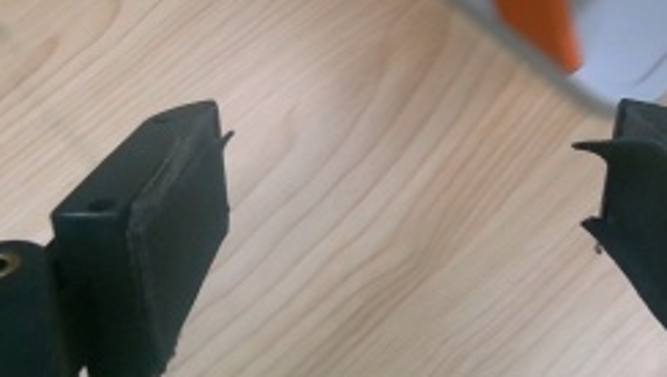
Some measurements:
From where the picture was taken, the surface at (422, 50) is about 24.7 centimeters away.
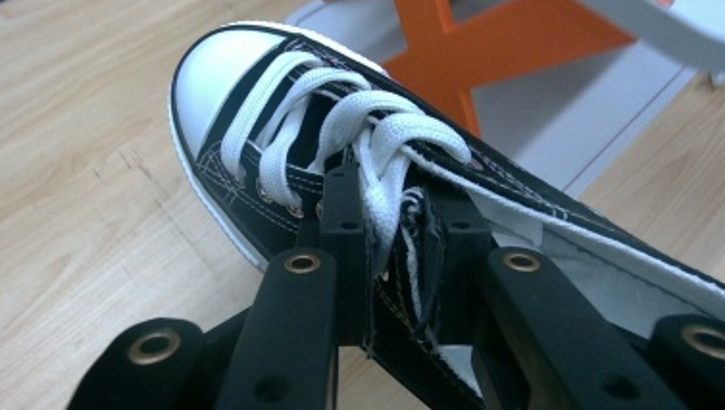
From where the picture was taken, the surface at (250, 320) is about 6.3 centimeters away.
